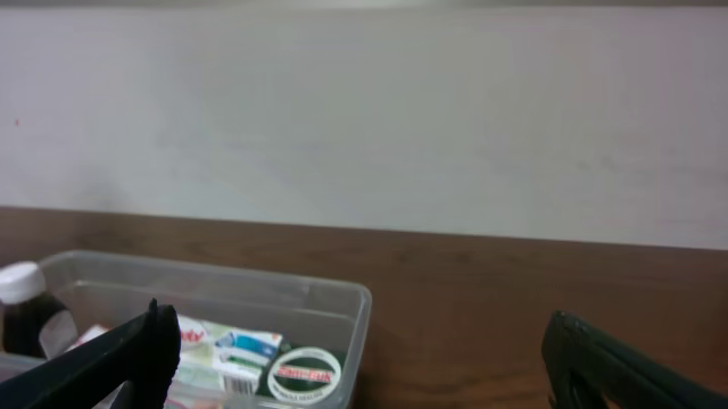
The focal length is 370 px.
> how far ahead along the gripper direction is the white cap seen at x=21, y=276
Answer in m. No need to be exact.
0.17m
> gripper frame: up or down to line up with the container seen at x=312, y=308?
down
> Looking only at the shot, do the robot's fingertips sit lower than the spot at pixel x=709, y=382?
no
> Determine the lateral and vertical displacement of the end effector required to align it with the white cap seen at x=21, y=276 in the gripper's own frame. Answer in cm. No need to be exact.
left 27cm / down 10cm
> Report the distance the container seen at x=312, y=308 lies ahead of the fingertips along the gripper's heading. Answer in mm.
195mm
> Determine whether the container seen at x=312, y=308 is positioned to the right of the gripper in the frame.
no
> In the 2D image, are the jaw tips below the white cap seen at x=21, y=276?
yes
